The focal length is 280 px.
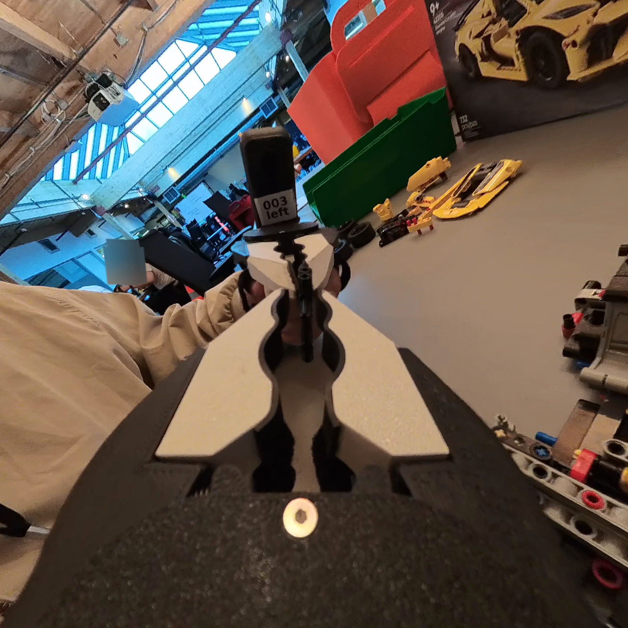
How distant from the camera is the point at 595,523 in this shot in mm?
106

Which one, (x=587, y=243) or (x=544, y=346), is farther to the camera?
(x=587, y=243)

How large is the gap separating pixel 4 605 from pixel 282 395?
0.246 m

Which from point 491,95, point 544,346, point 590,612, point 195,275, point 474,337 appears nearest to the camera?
point 590,612

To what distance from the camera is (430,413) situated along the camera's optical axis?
73mm

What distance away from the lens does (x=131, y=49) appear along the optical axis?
386.0cm

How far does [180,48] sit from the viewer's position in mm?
5004

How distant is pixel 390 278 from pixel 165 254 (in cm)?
122.8

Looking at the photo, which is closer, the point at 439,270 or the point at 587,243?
the point at 587,243

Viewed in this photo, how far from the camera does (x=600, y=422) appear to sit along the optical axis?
134 mm

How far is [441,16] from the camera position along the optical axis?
44.1cm

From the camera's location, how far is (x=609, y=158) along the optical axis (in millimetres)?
285

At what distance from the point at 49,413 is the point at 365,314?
329 millimetres

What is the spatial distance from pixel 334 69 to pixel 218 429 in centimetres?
82.5

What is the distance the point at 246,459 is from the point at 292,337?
8.29 inches

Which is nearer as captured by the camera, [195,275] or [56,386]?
[56,386]

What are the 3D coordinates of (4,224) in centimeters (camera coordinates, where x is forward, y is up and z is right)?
(461.1, 146.9, -514.5)

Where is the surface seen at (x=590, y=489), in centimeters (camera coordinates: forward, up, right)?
(10.7, -6.6, 10.3)

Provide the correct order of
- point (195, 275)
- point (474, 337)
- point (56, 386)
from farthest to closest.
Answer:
point (195, 275)
point (56, 386)
point (474, 337)

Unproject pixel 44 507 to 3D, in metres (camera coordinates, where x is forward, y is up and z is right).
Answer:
(0.216, -0.157, -0.217)

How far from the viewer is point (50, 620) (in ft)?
0.120

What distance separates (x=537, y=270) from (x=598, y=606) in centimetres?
20.7

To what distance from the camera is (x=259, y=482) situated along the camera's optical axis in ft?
0.721
